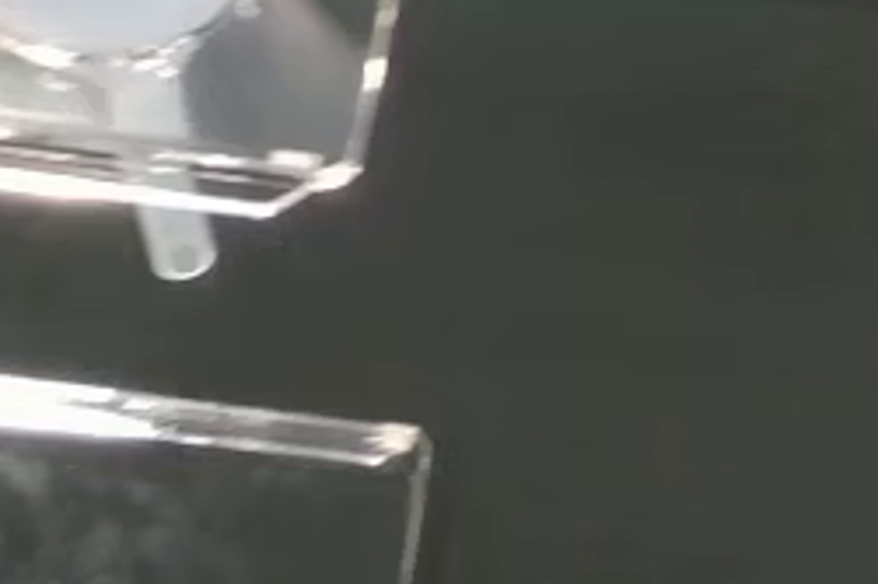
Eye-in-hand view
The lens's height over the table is 40 cm.
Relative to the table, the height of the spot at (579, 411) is 0 cm.
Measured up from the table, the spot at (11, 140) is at 18 cm.
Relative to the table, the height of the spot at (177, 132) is 18 cm.
